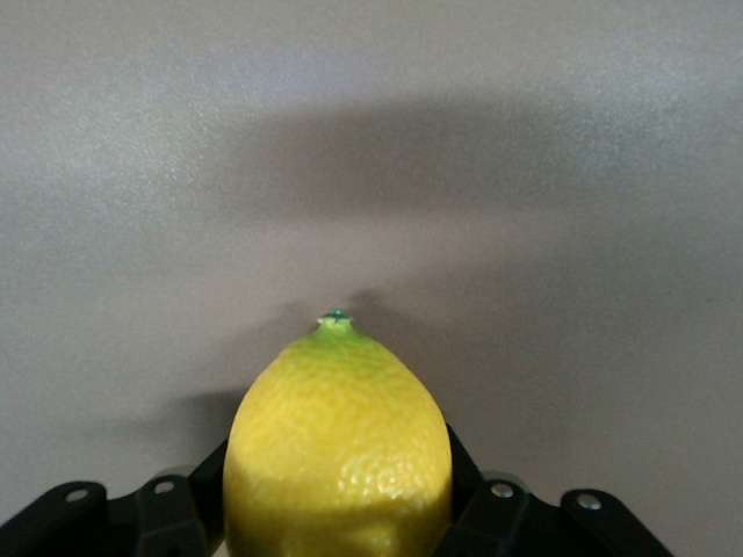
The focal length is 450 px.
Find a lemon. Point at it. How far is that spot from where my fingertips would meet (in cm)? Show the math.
Where the fingertips would meet: pixel (346, 453), depth ~ 16.4 cm
Lemon: pixel (339, 457), depth ~ 9.8 cm
Forward = object depth - fingertip depth = 9.8 - 16.4 = -6.6 cm
Right of the fingertips ~ 0.3 cm
Down from the fingertips ~ -2.4 cm
Total distance = sqrt(forward**2 + right**2 + down**2) = sqrt((-6.6)**2 + 0.3**2 + (-2.4)**2) = 7.0 cm
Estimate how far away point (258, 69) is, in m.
0.124
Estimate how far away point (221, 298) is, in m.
0.140
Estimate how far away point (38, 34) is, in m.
0.118
